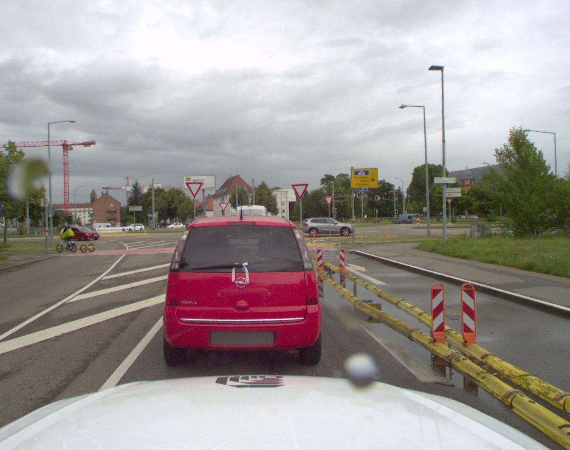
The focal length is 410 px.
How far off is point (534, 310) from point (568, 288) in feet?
6.04

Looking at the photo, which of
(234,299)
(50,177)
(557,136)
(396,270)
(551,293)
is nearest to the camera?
(234,299)

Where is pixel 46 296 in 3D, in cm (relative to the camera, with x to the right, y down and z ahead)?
(-557, 163, 902)

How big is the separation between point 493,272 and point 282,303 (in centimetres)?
872

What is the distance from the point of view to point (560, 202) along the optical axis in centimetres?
2399

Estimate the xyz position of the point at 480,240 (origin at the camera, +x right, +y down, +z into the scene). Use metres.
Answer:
(8.87, 0.68, 20.20)

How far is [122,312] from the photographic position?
273 inches

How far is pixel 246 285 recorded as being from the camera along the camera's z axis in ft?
13.1

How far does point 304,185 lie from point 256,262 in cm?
1555

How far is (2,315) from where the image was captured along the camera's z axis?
6.98m

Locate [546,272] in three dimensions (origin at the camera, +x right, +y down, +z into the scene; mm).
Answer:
(6226, 1116, 10710)

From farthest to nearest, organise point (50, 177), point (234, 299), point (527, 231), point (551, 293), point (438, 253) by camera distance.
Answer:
point (50, 177), point (527, 231), point (438, 253), point (551, 293), point (234, 299)

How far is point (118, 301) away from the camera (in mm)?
7943

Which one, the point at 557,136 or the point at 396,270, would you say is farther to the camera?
the point at 557,136

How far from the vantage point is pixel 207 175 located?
23.0 metres

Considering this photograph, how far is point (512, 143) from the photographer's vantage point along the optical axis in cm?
2441

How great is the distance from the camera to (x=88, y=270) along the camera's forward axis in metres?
14.4

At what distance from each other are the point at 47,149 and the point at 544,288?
32.2 meters

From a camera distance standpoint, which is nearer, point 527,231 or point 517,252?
point 517,252

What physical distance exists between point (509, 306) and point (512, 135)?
19874 mm

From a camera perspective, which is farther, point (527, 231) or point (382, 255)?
point (527, 231)

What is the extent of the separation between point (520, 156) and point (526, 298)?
18.8 metres

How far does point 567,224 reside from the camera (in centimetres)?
2200
